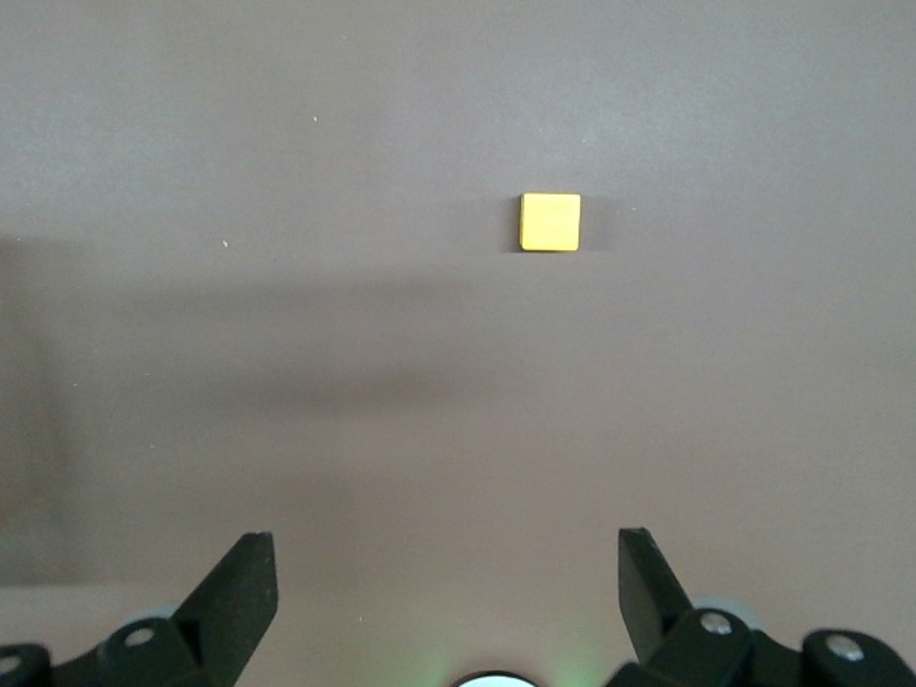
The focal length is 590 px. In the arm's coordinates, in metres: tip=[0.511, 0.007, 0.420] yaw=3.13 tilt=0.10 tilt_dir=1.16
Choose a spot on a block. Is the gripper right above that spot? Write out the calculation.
Block: at (550, 216)
Where the gripper would land: (487, 297)
Gap right in the picture ~ 0.061 m
Gap up in the picture ~ 0.080 m
Picture right, in the arm's axes = (cos(yaw), sin(yaw)) = (cos(3.13), sin(3.13)) = (-1.000, 0.012)
Picture up, in the arm's axes = (-sin(yaw), cos(yaw)) = (-0.012, -1.000)
Move = gap right * picture right + gap up * picture up = 0.061 * (-1.000, 0.012) + 0.080 * (-0.012, -1.000) = (-0.062, -0.079) m
Target = tip + move = (0.511, 0.007) + (-0.062, -0.079) = (0.449, -0.072) m
Distance to move = sqrt((-0.062)**2 + (-0.079)**2) = 0.100 m
Lined up (within 0.02 m)? 0.100 >= 0.02, so no
